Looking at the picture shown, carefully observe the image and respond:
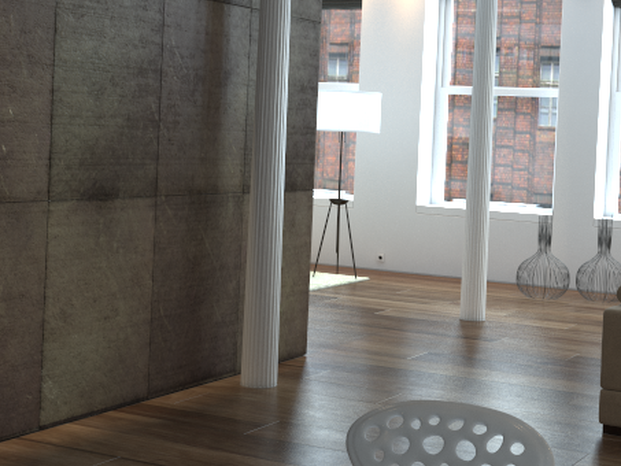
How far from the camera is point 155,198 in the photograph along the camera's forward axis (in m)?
6.01

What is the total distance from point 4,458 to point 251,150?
7.69 feet

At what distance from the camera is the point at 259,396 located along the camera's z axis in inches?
246

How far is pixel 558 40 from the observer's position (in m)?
11.4

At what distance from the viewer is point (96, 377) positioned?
226 inches

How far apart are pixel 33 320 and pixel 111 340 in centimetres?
55

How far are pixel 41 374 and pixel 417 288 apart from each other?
5.75m

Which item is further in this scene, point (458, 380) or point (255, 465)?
point (458, 380)

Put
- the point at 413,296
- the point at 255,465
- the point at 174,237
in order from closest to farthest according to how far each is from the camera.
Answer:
the point at 255,465 → the point at 174,237 → the point at 413,296

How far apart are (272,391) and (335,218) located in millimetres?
5990

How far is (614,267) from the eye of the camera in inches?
428

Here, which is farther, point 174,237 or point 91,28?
point 174,237

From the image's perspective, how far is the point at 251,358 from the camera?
21.2ft

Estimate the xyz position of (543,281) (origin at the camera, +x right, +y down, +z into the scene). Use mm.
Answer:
(2165, 454, 11214)

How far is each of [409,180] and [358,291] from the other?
71.3 inches

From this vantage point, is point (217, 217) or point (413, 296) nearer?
point (217, 217)

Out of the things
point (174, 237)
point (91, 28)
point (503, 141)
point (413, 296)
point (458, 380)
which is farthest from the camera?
point (503, 141)

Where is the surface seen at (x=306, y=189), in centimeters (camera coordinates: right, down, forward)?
(-2, -26, 727)

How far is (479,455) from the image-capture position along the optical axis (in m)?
2.31

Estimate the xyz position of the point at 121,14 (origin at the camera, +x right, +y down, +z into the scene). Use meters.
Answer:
(-0.87, -1.01, 5.66)

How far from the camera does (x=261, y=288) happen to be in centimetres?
641

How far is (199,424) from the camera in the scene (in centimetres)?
565

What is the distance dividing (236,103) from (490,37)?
9.73 feet
